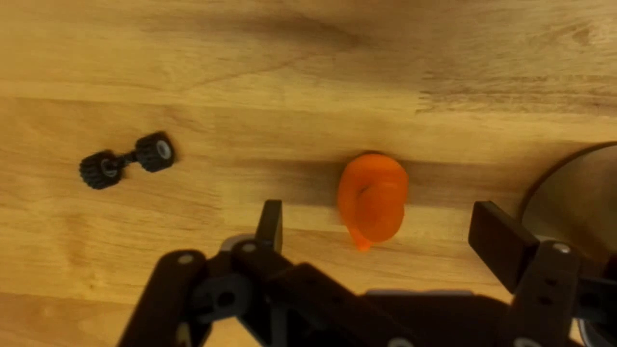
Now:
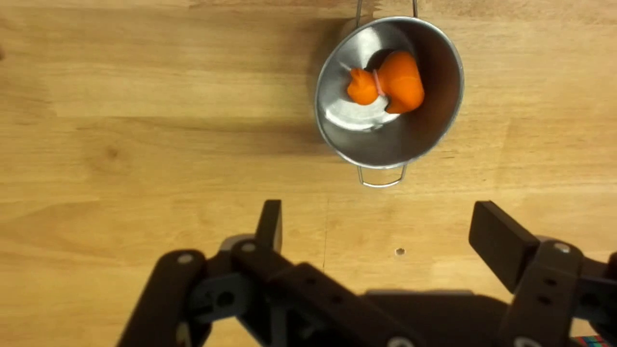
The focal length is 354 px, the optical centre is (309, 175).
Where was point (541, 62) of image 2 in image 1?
out of view
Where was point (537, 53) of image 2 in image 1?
out of view
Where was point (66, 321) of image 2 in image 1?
out of view
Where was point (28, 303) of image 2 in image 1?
out of view
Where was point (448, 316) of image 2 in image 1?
on the gripper
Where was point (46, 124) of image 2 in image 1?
[203, 230]
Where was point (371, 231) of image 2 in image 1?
out of view
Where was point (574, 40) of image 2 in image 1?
out of view
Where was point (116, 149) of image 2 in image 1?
hidden
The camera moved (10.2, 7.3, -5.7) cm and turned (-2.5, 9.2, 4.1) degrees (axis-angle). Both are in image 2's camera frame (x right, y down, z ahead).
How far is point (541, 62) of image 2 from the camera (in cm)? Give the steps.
Same point in image 1: out of view, so can't triangulate
Estimated depth ≈ 29.0 cm
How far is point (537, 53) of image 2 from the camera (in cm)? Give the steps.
Same point in image 1: out of view, so can't triangulate
Estimated depth ≈ 28.7 cm
